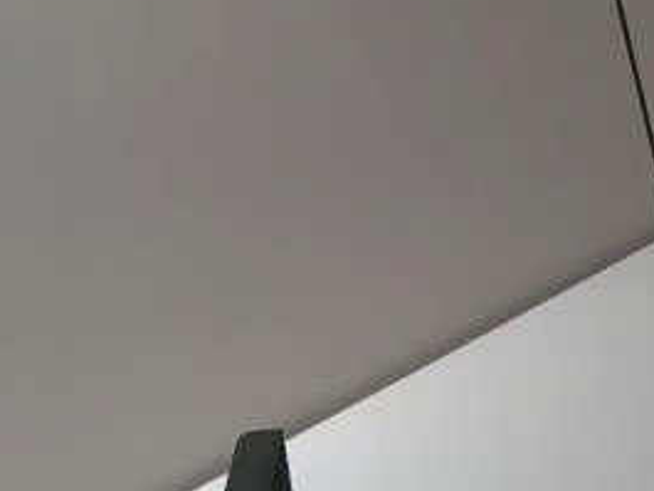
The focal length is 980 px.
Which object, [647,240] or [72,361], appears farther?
[647,240]

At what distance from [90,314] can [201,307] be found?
2.20 inches

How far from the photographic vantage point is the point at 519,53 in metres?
0.561

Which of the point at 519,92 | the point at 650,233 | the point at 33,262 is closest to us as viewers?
the point at 33,262

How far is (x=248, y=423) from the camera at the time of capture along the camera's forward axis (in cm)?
55.7

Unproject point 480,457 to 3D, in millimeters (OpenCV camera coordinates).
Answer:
(78, 106, 500)

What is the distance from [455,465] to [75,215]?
0.735 feet

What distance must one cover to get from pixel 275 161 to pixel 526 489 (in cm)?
20.7

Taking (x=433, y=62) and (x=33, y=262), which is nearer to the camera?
(x=33, y=262)

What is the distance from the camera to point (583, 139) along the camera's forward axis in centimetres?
59.2

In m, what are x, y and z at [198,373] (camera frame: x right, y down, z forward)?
(-0.066, 0.066, 0.536)

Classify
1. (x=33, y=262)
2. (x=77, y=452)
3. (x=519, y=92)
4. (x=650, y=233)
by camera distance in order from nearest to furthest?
(x=33, y=262)
(x=77, y=452)
(x=519, y=92)
(x=650, y=233)

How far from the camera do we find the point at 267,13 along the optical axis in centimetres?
49.9

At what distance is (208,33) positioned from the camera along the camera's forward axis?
48.9 cm

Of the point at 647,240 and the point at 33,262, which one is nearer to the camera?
the point at 33,262

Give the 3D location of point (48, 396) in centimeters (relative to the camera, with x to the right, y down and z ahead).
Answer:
(-13.5, 7.2, 50.7)

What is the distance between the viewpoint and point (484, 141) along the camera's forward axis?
56.7 centimetres

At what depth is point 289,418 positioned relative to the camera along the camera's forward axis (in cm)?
56.6

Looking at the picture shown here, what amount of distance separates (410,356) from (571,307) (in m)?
0.103

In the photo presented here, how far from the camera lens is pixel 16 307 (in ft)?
1.603

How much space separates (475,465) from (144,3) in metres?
0.280

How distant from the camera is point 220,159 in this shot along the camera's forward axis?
0.507 meters

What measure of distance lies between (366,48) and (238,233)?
0.396 ft
